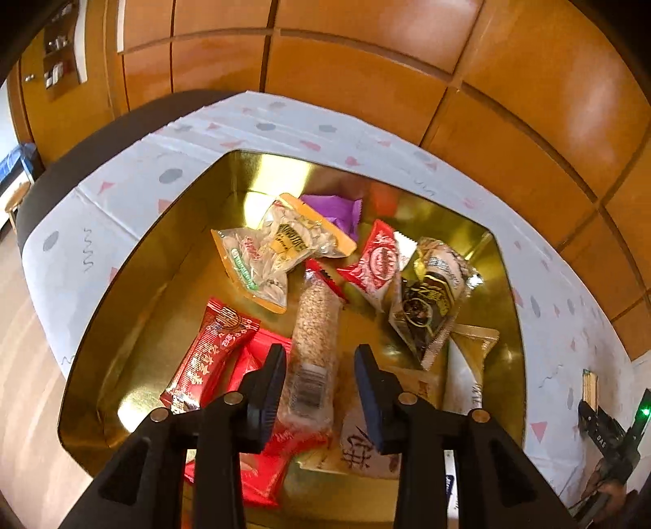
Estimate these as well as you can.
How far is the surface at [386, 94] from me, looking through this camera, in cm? 35.6 centimeters or so.
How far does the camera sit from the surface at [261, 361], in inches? 5.8 inches.
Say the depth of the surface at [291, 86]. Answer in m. The depth is 0.419 meters.
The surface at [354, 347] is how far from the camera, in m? It's roughly 0.174 meters from the lens.
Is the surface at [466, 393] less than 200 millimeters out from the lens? yes
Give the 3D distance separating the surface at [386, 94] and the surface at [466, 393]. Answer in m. Roughly 0.480 meters.
